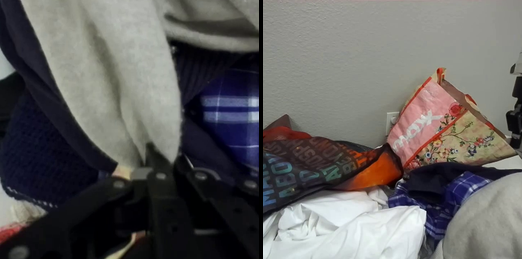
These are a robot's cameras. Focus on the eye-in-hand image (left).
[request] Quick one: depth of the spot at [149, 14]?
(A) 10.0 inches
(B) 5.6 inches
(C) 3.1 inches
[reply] B
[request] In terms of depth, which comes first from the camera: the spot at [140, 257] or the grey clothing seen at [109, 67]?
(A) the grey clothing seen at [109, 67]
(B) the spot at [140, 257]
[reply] B
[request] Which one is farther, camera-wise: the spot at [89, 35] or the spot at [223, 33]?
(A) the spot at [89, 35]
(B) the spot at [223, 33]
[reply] B
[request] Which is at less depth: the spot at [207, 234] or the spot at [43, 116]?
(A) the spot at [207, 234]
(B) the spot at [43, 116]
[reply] A
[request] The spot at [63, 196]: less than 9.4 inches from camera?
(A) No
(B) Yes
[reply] A
